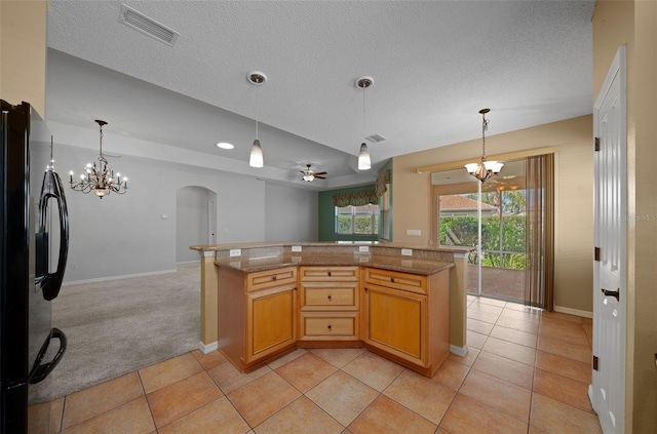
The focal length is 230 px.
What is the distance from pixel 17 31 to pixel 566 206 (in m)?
5.32

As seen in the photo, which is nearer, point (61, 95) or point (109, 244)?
point (61, 95)

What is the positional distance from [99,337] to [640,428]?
13.5 feet

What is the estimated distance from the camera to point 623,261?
109 centimetres

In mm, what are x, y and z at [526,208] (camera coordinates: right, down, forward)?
(3055, -127, 3598)

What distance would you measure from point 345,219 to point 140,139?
6197 millimetres

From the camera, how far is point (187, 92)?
239 cm

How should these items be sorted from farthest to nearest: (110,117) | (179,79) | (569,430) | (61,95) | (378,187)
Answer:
(378,187)
(110,117)
(61,95)
(179,79)
(569,430)

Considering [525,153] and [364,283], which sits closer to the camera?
[364,283]

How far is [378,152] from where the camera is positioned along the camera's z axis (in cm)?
457

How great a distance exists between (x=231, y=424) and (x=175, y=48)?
2.69 m

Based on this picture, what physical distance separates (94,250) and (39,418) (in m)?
5.33

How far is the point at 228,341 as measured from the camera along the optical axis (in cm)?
219

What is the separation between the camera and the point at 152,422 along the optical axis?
4.90 ft

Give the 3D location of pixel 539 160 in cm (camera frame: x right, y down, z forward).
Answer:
(308, -82, 340)

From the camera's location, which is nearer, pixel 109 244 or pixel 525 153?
pixel 525 153

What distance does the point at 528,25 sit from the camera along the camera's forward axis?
163 centimetres

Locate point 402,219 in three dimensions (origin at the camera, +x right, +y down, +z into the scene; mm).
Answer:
(1521, 42, 4754)

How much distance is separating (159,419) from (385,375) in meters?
1.63

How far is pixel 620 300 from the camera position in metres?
1.14

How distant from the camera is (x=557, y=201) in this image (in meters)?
3.31

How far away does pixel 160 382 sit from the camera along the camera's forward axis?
6.12 ft

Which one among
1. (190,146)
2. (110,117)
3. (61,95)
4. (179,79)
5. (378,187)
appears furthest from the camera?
(378,187)
